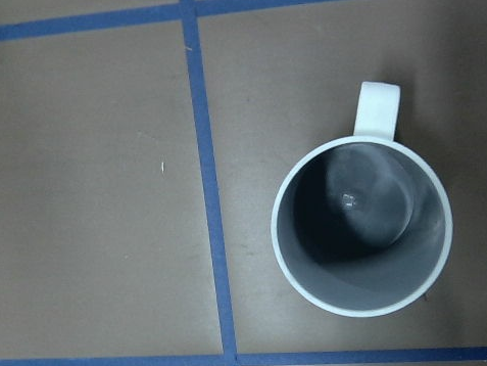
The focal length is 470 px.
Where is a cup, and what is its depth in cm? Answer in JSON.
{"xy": [361, 223], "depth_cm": 31.0}
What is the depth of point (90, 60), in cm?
30.5
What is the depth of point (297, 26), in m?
0.290
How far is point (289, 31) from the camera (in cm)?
29.1
